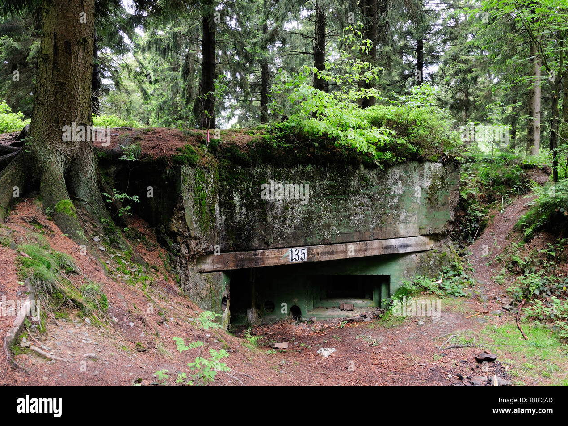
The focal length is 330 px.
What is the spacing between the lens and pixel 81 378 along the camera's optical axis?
2.62m

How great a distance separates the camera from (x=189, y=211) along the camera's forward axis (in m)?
6.02

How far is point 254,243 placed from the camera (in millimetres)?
7158

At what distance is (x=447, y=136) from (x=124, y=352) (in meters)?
9.24

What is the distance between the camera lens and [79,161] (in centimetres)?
499

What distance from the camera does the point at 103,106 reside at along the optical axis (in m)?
13.0

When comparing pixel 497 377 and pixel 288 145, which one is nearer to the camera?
pixel 497 377

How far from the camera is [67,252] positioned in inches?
160

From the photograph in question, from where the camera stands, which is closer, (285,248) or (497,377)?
(497,377)

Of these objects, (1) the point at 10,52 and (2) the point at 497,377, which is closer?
(2) the point at 497,377

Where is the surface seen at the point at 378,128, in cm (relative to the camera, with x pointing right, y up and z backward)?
(243, 218, -842)

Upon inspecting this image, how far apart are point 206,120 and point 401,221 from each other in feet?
20.9

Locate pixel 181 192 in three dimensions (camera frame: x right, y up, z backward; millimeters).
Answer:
(-1839, 368, -5851)

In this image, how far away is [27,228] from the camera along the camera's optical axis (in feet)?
13.3

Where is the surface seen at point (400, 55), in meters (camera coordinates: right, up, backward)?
(5.66, 7.66, -15.90)

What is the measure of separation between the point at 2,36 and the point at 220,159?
34.1 ft

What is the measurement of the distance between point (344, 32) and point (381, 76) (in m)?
4.09

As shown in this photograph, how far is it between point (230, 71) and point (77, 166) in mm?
8807

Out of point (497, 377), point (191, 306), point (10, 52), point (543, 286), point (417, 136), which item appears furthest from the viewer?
point (10, 52)

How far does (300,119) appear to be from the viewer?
7554 mm

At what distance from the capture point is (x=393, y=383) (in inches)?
192

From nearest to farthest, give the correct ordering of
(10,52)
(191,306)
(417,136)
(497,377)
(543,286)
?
1. (497,377)
2. (191,306)
3. (543,286)
4. (417,136)
5. (10,52)

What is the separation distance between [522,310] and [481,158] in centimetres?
813
